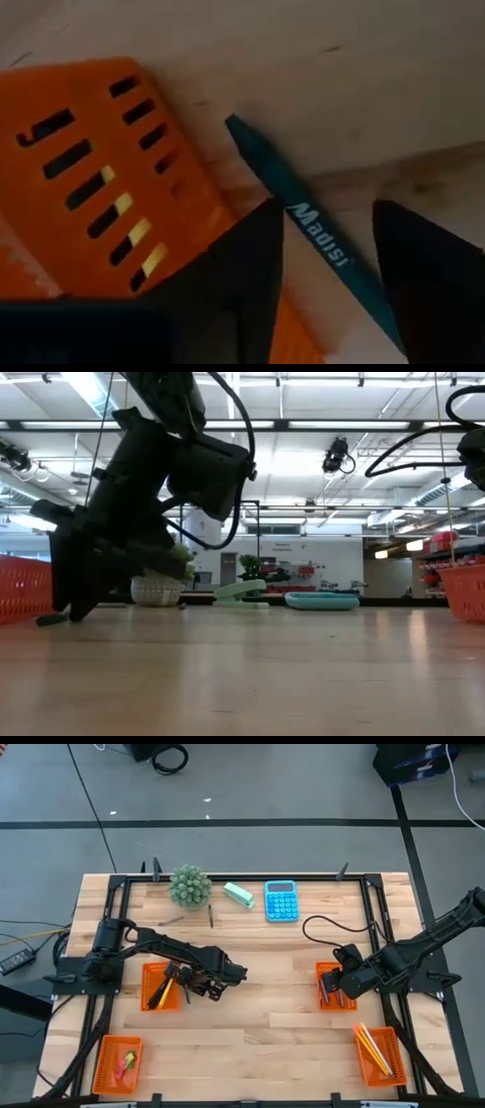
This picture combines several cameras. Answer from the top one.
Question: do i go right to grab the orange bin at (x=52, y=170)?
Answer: nope

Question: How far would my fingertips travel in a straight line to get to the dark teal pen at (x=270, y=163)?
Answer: I'd put it at 2.3 centimetres.

